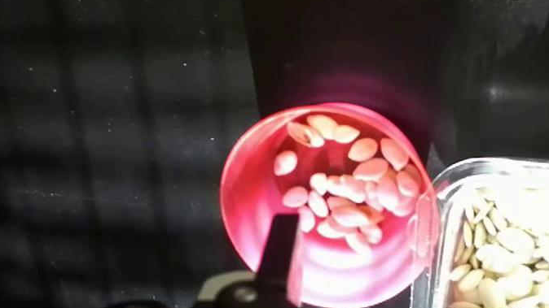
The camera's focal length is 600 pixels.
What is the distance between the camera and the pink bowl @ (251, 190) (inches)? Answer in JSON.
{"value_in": 14}

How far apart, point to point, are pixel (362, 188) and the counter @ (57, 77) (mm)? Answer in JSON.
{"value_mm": 207}

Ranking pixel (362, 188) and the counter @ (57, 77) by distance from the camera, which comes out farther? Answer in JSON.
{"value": "counter @ (57, 77)"}

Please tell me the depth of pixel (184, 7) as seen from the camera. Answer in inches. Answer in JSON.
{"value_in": 14}

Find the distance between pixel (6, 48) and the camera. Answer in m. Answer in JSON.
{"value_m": 0.41}

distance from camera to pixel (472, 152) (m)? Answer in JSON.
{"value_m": 0.33}

